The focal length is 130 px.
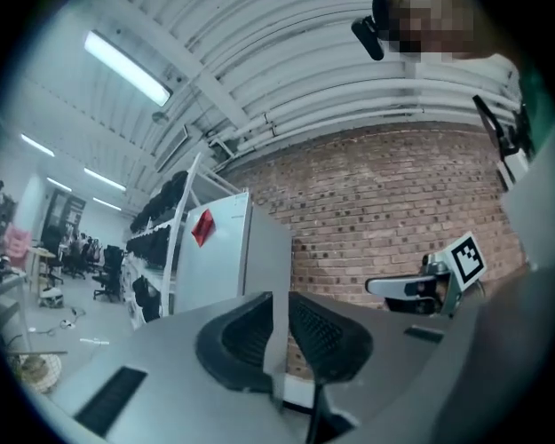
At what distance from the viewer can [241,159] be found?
182.1 cm

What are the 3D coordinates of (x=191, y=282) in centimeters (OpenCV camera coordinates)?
(-42.4, 29.7, 55.6)

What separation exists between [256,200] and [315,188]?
626mm

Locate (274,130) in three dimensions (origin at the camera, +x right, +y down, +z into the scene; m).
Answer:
(-0.029, -0.935, 1.222)

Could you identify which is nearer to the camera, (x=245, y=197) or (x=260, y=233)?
(x=245, y=197)

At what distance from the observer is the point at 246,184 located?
1.562 metres

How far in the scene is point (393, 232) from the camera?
2.376 ft

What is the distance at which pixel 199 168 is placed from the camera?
936 mm

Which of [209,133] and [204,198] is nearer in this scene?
[204,198]

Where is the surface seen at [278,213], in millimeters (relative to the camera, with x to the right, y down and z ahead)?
(8, -77, 1207)

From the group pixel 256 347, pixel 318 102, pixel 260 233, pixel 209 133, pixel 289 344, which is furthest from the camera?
pixel 209 133

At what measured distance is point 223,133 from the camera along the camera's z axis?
4.587 feet

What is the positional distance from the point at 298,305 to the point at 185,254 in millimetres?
784

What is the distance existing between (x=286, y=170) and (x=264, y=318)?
1.385 metres

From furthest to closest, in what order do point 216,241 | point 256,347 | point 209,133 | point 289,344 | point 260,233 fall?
1. point 209,133
2. point 289,344
3. point 260,233
4. point 216,241
5. point 256,347

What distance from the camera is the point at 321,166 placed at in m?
1.147

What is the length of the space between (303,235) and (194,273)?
0.775 m

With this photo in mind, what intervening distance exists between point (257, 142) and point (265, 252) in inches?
49.27

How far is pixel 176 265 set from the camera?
0.684 meters

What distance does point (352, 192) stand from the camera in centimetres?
94.7

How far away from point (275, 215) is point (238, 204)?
0.672 meters

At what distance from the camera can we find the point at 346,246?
854 mm
